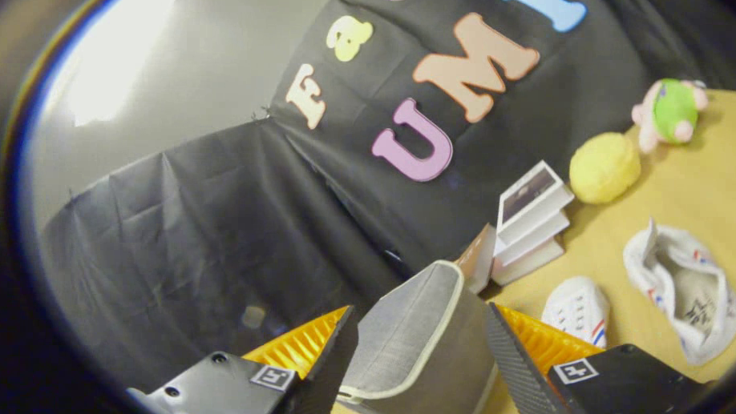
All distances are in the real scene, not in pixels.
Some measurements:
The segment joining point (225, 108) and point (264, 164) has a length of 29.1 inches.
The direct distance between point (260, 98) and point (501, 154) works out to 64.3 inches.
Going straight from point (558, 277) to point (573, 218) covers 8.1 inches.
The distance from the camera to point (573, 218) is 18.0 inches.
